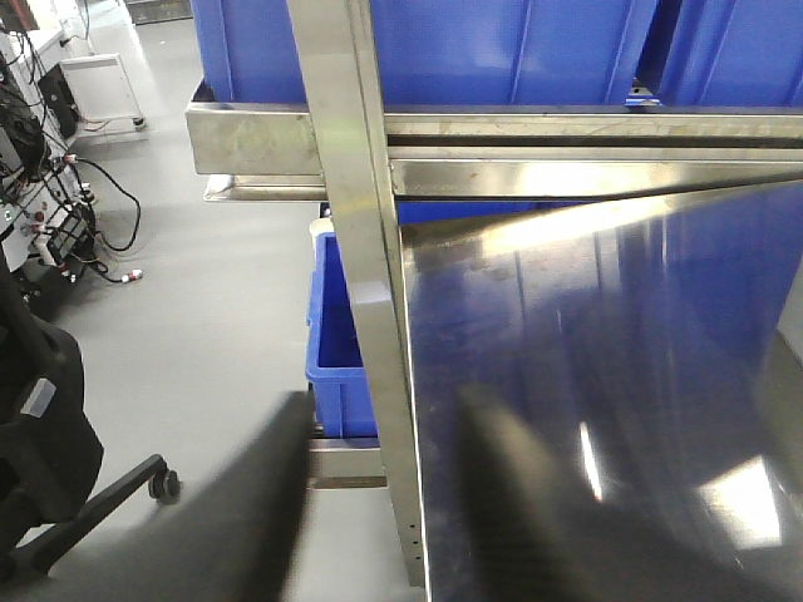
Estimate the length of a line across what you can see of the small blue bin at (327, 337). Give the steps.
Real size ~ 27.8 cm
Edge pixels: (313, 273), (350, 437)
Apparent size = sqrt((350 - 313)**2 + (437 - 273)**2) = 168 px
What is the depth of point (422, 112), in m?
0.609
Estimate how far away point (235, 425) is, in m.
1.494
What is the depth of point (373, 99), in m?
0.551
